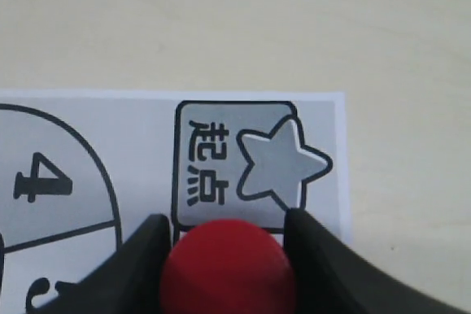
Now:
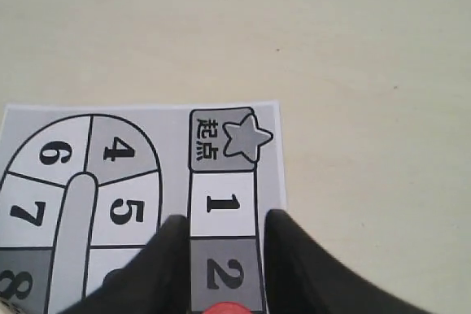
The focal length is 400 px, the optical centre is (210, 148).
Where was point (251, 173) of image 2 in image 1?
hidden
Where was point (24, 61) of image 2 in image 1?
out of view
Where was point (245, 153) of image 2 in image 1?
[278, 194]
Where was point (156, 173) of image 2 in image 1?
[112, 229]
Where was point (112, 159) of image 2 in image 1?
[30, 199]
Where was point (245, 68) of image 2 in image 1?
[282, 18]
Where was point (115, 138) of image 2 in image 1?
[37, 156]
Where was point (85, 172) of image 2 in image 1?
out of view
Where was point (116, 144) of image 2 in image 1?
[38, 168]
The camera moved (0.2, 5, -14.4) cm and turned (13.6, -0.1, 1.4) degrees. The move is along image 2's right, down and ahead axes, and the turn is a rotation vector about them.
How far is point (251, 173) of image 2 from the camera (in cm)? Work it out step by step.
Match in image 1: hidden, so can't triangulate
Depth by eye ~ 28.6 cm
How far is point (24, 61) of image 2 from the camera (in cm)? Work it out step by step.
Match in image 1: out of view, so can't triangulate
Depth by eye ~ 33.7 cm
